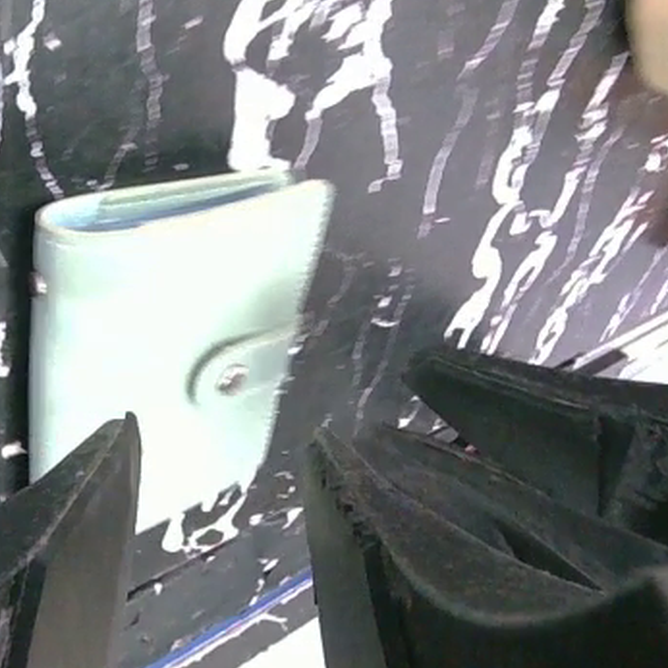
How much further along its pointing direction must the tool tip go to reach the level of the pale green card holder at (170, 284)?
approx. 3.9cm
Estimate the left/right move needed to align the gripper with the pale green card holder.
left: 1.1cm
